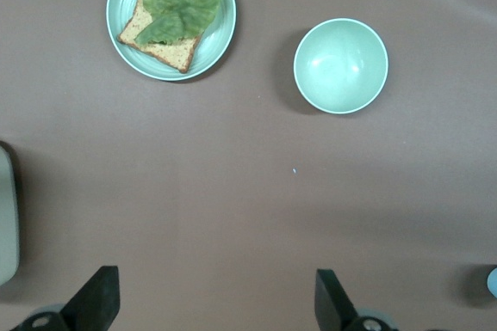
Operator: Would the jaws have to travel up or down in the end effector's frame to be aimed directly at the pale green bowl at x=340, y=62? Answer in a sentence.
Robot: In the gripper's own frame, the vertical direction toward the pale green bowl at x=340, y=62 is up.
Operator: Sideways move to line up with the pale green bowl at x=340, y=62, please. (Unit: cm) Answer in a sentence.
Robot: The horizontal offset in the image from the tool tip to the pale green bowl at x=340, y=62 is 16.6 cm right.
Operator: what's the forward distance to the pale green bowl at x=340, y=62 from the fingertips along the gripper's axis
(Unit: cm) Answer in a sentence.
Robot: For the fingertips to be even with the pale green bowl at x=340, y=62, the arm must advance 36.5 cm.
